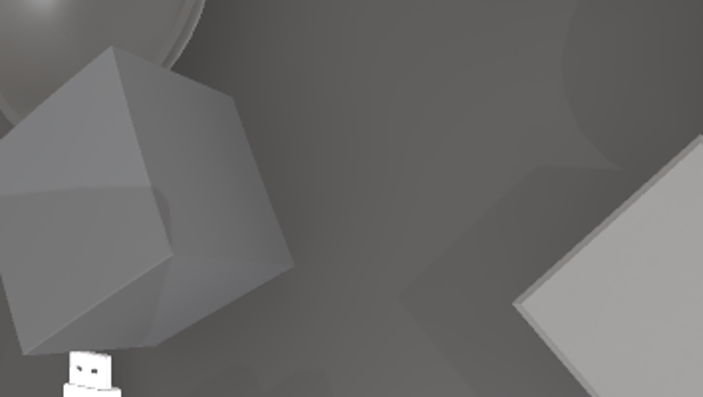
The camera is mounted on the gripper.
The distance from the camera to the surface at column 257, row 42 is 19.8 cm.
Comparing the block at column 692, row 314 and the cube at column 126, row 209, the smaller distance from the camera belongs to the block.
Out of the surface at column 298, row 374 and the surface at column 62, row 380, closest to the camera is the surface at column 298, row 374.
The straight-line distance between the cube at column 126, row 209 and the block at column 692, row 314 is 10.6 cm.
